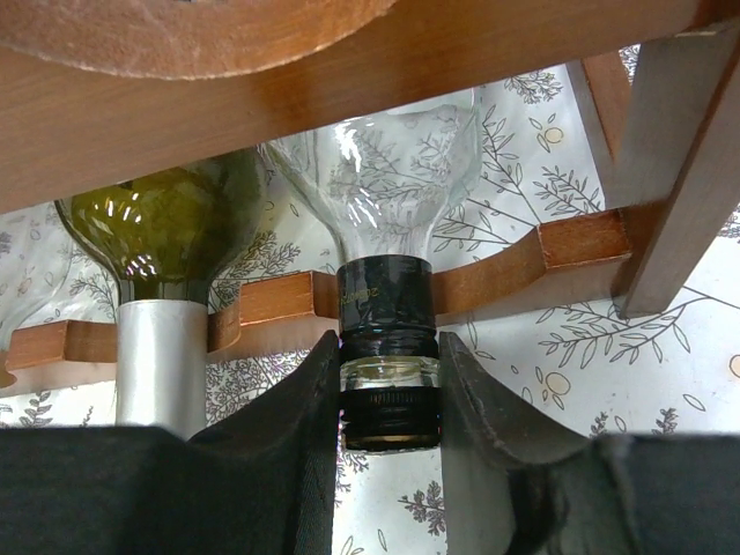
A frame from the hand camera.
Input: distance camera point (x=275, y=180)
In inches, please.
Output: Depth: 9.2 in.
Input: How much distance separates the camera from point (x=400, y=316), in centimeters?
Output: I'd say 13.3 cm.
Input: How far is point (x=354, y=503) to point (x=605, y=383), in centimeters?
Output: Somewhere around 9.3 cm.
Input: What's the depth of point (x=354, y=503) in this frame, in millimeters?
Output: Depth: 169 mm.
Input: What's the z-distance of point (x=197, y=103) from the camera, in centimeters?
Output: Close to 7.4 cm.
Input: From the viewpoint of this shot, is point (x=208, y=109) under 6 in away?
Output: Yes
